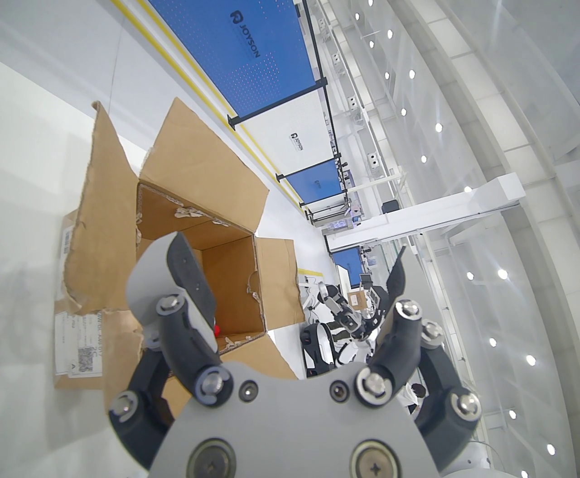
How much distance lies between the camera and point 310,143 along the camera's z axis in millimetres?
3067

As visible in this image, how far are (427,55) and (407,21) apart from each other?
1.445 meters

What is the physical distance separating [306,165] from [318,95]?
4.325 feet

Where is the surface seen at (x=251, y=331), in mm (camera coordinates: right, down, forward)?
(-102, 211, 486)

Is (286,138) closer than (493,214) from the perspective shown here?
Yes

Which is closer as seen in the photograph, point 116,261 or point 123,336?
point 123,336

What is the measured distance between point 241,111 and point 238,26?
81.7 centimetres

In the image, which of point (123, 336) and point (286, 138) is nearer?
point (123, 336)

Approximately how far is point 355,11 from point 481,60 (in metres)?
5.151

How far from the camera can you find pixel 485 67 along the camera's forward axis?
5.628 meters

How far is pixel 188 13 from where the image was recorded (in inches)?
57.76

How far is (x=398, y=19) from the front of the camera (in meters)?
6.699

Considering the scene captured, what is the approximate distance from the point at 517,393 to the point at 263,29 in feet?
31.075

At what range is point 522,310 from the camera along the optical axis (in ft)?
17.338

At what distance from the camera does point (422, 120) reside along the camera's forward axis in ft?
23.305

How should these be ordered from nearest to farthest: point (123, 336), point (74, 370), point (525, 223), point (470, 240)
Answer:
point (123, 336), point (74, 370), point (525, 223), point (470, 240)

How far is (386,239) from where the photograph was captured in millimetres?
7014

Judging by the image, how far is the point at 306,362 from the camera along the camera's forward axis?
270.3cm

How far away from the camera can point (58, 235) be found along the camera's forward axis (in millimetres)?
289

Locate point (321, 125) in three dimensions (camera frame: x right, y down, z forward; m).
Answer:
(0.319, -1.463, 2.767)

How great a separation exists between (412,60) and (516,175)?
16.642ft

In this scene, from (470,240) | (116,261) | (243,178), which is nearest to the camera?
(116,261)

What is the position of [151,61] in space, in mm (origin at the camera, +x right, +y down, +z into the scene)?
(-1033, -1256, 1438)
